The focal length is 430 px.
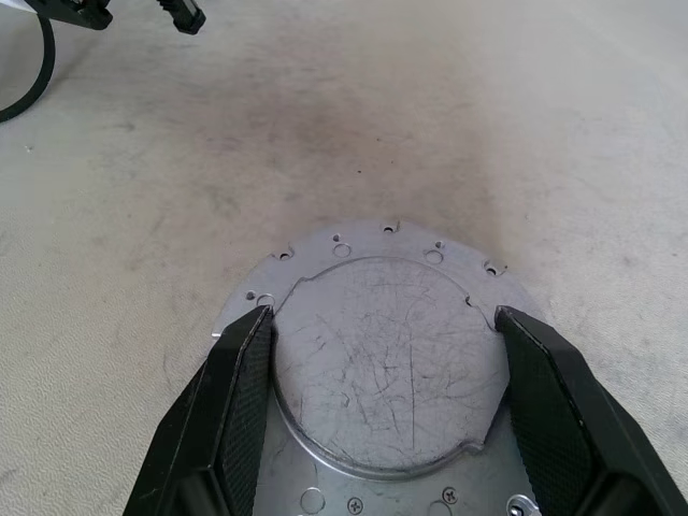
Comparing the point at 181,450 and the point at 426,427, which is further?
the point at 426,427

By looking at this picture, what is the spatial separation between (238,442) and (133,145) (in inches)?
7.03

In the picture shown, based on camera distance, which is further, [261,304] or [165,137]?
[165,137]

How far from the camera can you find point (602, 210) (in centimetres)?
19.0

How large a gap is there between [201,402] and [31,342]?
0.340 ft

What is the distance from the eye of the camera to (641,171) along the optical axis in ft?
0.692

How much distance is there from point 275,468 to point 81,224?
0.139m

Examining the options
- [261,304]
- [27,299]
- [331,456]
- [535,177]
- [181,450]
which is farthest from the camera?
[535,177]

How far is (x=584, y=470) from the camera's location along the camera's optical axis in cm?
6.4

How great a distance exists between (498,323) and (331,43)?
23.3cm

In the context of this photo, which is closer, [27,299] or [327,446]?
[327,446]

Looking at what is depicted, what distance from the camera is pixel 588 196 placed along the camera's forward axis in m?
0.196

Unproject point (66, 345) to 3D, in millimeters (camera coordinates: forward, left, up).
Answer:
(139, 91, -29)

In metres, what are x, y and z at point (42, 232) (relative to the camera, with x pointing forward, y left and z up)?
(0.169, 0.120, 0.010)

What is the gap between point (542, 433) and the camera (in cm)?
7.8

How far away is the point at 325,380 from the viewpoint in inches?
3.76

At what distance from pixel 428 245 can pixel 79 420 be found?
114mm

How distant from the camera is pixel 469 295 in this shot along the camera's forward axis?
4.34 inches

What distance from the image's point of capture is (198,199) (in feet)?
0.602

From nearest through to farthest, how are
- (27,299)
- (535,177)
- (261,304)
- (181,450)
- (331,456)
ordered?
1. (181,450)
2. (331,456)
3. (261,304)
4. (27,299)
5. (535,177)

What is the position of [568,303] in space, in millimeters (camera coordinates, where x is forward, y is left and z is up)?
(156, -85, -17)

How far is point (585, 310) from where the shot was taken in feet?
0.505

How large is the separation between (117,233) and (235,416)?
127 mm
